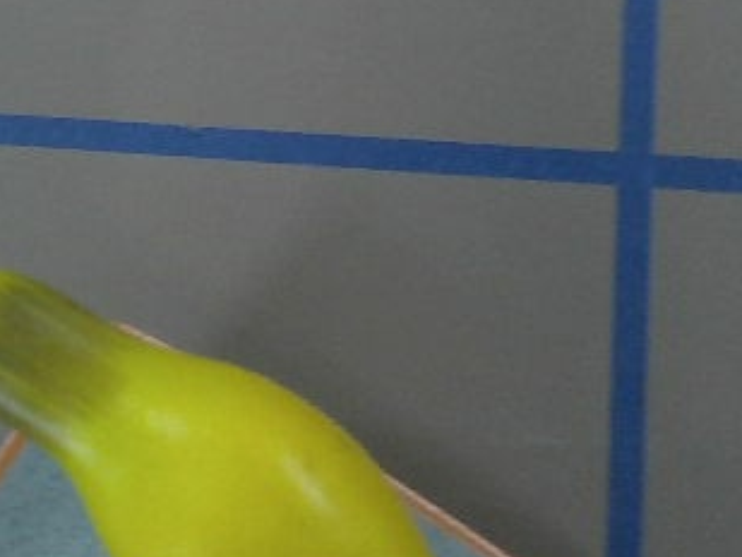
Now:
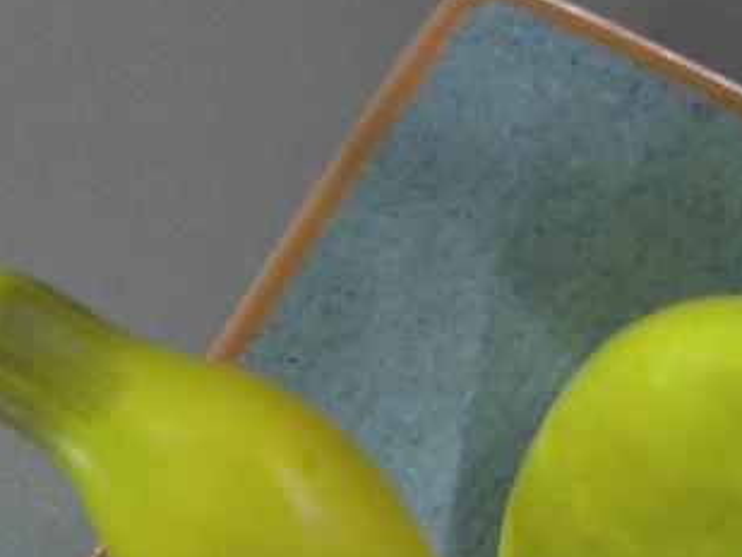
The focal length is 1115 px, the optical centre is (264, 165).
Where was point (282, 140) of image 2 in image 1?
hidden
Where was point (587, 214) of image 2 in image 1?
hidden
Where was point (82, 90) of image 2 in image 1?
out of view
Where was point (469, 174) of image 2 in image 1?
hidden
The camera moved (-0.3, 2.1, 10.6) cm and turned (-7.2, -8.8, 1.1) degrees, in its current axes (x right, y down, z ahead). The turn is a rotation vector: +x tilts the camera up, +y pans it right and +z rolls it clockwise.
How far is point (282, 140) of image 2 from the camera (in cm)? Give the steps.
Match in image 1: hidden, so can't triangulate
Depth by eye ≈ 25.0 cm
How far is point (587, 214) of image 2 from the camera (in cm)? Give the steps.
Match in image 1: hidden, so can't triangulate
Depth by eye ≈ 17.6 cm
